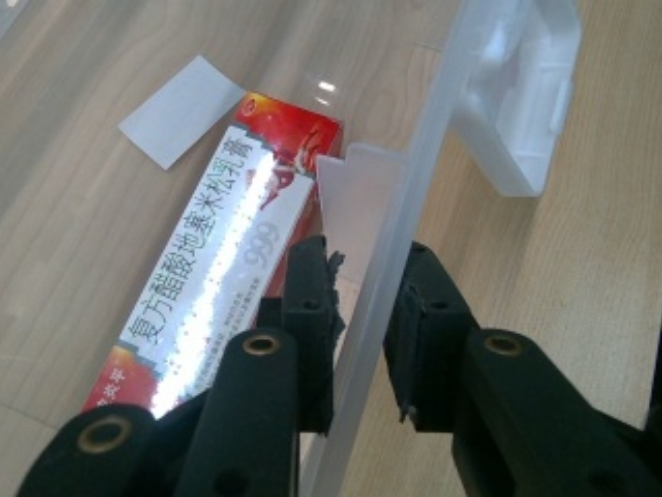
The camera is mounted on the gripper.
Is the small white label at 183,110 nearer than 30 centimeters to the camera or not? yes
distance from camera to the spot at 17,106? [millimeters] roughly 205 millimeters
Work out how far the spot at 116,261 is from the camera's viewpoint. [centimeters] roughly 18.2 centimeters
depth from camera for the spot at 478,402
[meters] roughly 0.067 meters
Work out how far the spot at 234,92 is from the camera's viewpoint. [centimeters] roughly 20.6 centimeters
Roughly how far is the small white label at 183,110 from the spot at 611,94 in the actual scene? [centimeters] roughly 19.5 centimeters
